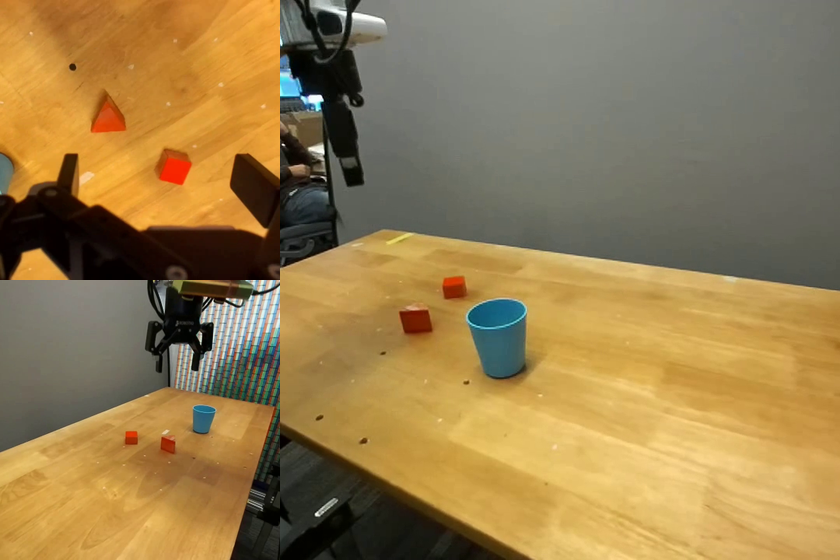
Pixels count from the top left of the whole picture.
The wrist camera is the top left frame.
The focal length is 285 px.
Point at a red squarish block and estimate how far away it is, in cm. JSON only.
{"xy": [175, 170], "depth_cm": 42.3}
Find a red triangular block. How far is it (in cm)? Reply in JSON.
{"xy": [108, 118], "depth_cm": 38.1}
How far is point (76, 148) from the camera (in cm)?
44.1
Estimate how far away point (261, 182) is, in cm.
13.2
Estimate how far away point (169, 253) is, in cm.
7.4
